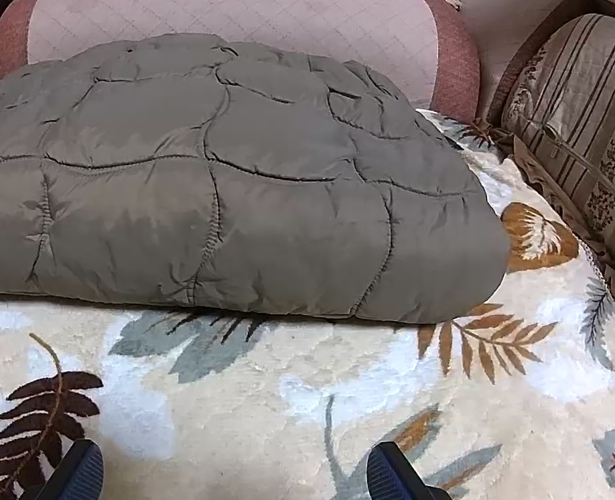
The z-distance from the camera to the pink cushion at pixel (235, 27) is 53.0 centimetres.
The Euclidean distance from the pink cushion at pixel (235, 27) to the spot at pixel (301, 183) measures 42.5 centimetres.
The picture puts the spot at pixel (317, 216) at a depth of 22.3 centimetres.
